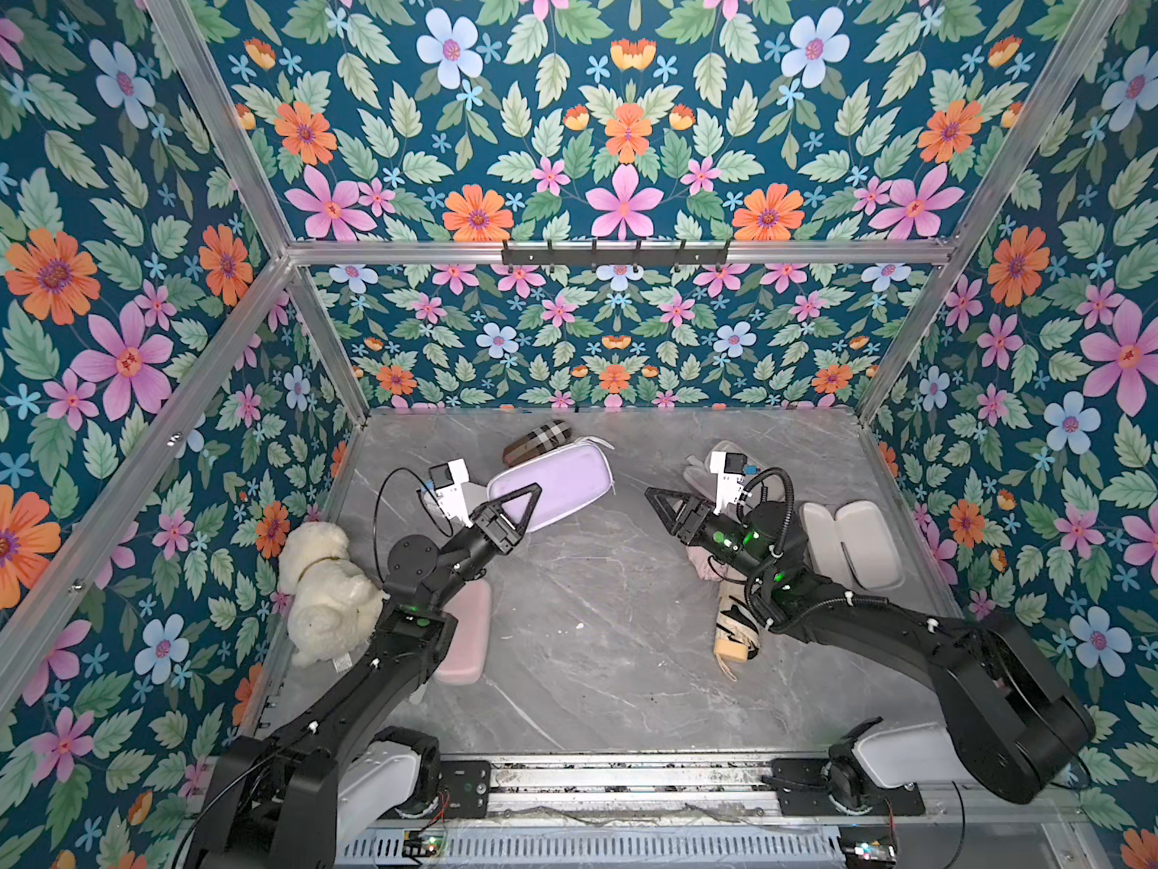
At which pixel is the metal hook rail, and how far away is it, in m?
(548, 257), 0.936 m
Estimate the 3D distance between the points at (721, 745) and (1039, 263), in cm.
87.1
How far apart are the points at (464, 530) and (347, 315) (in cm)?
63.1
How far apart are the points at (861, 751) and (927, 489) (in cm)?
62.8
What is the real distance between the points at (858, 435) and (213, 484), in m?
1.259
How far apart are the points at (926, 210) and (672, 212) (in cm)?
43.2
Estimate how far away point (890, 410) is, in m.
1.191
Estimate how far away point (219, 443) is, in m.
0.821
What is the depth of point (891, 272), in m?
1.006
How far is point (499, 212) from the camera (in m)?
0.905
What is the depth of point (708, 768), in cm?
77.8
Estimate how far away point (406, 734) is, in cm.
68.4
